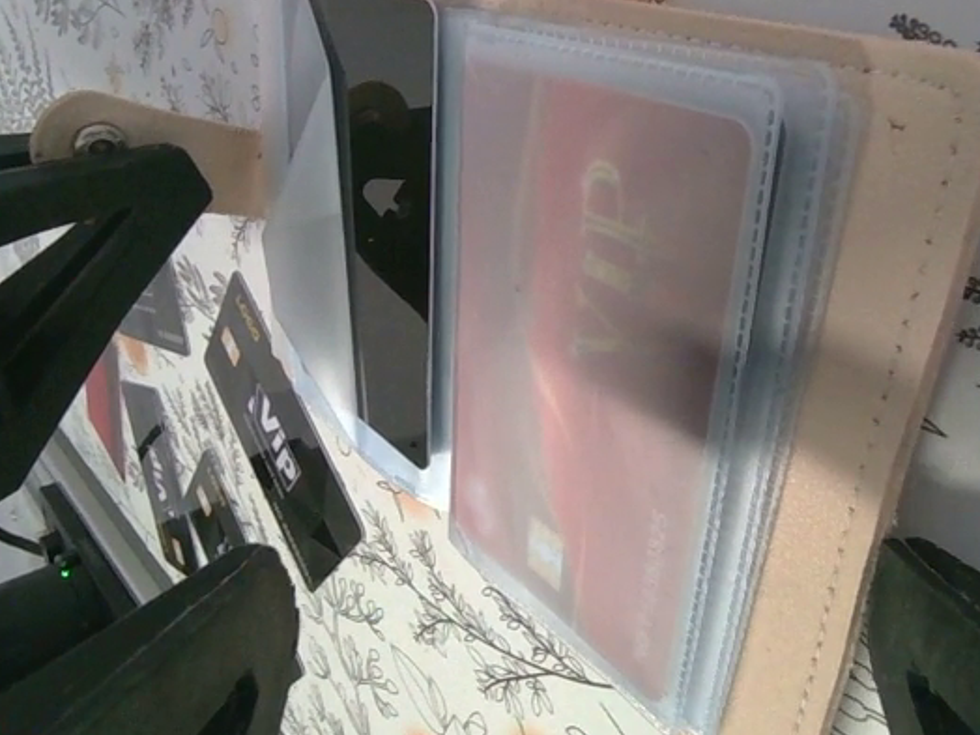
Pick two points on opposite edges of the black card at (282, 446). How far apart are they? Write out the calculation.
Real span ≈ 8.5 cm
Endpoints: (219, 313), (338, 563)
Span in the image = sqrt((338 - 219)^2 + (563 - 313)^2) = 277 px
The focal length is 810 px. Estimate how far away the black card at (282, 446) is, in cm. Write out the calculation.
Depth = focal length * real span / span in the image = 810 * 8.5 / 277 = 24.9 cm
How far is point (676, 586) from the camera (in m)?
0.111
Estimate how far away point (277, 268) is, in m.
0.187
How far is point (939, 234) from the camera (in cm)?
8.0
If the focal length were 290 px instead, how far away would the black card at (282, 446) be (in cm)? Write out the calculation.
Depth = focal length * real span / span in the image = 290 * 8.5 / 277 = 8.9 cm
